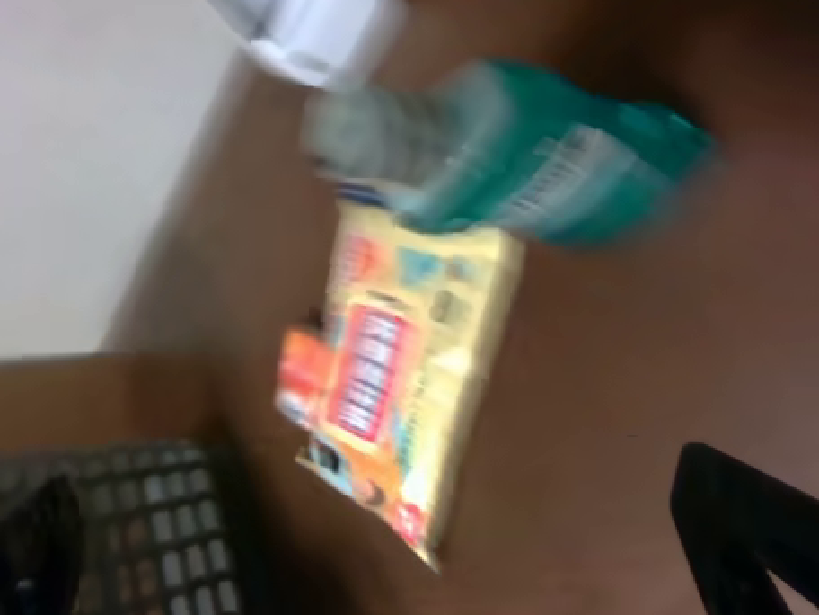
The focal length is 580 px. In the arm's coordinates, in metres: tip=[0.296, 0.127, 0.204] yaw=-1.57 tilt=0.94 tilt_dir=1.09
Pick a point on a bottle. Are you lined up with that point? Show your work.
Bottle: pixel (552, 162)
Going straight down, the gripper lands at: (784, 372)
Gap right in the image ≈ -0.043 m
Gap up in the image ≈ 0.077 m
Image right, in the arm's axes = (cos(yaw), sin(yaw)) = (cos(-1.57), sin(-1.57)) = (0.001, -1.000)
Image up, in the arm's axes = (-sin(yaw), cos(yaw)) = (1.000, 0.001)
Move = gap right · image right + gap up · image up = -0.043 · (0.001, -1.000) + 0.077 · (1.000, 0.001) = (0.077, 0.043) m
New position = tip + move = (0.296, 0.127) + (0.077, 0.043) = (0.373, 0.170) m
Distance to move = √(0.077² + 0.043²) = 0.088 m
Lined up (within 0.02 m)? 0.088 ≥ 0.02, so no
